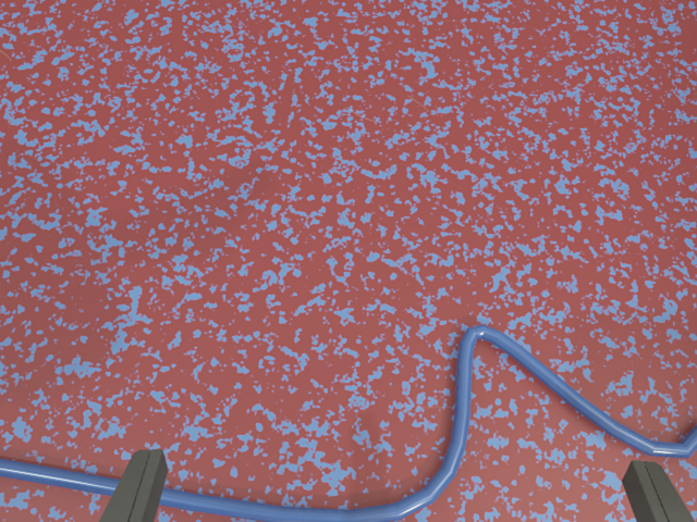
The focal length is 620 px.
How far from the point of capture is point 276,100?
276 millimetres

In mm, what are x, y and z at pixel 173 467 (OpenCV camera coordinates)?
(-60, 71, 213)

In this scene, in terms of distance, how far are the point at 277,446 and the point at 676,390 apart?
151 millimetres

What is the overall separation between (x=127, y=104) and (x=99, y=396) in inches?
4.95

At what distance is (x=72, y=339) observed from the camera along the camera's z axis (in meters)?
0.228

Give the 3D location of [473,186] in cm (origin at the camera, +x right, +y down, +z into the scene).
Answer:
(5.3, -3.2, 26.5)

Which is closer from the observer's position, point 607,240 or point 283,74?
point 607,240

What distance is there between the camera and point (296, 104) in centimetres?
27.5

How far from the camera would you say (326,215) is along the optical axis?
255 millimetres

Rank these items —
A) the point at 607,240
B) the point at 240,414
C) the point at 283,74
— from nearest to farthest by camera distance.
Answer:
the point at 240,414
the point at 607,240
the point at 283,74

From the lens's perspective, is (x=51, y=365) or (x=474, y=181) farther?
(x=474, y=181)

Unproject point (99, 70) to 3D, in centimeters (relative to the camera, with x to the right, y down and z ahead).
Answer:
(-11.0, -8.5, 27.6)

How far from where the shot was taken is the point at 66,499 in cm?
20.7

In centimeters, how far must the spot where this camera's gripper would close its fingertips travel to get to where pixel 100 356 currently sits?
14.4

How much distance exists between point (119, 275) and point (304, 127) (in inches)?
3.90

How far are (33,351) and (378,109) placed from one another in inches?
6.71

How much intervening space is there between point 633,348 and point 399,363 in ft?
0.302

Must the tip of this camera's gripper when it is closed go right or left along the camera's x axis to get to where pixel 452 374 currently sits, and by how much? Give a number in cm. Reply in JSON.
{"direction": "right", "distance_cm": 3.0}

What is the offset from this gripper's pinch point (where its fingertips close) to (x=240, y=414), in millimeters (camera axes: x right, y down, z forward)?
(-48, 15, 99)

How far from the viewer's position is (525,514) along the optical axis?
0.704ft

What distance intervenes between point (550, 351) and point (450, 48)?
0.149m

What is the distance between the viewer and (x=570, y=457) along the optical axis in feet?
0.732

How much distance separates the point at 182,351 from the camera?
229 mm

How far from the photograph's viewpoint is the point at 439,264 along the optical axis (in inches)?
9.82

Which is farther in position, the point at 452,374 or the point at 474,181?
the point at 474,181

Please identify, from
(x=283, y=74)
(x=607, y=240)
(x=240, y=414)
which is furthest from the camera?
(x=283, y=74)
